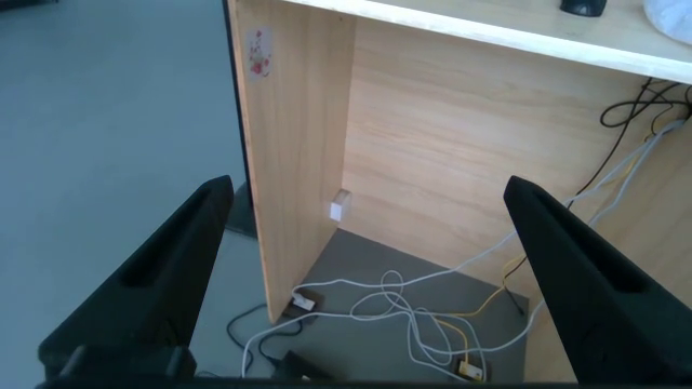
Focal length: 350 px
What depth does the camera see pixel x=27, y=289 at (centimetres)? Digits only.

126.0

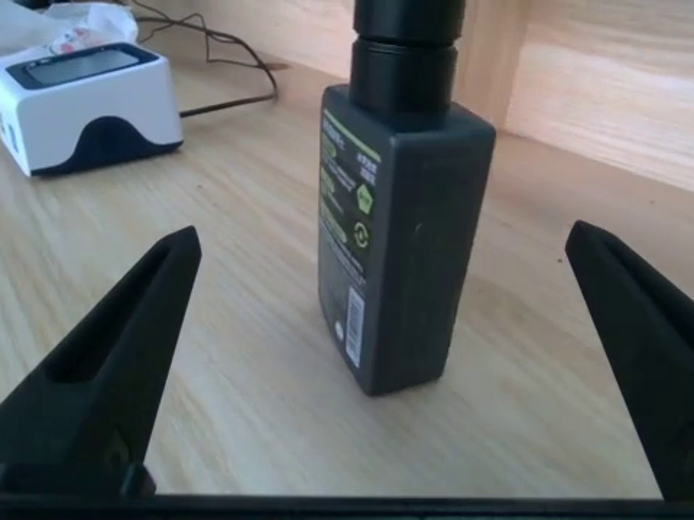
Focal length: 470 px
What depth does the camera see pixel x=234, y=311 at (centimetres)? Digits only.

21.8

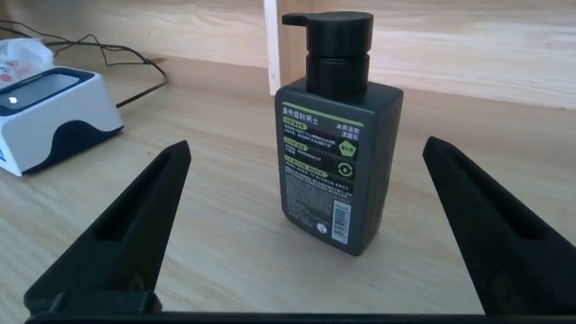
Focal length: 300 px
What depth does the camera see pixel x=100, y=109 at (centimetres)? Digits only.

32.7

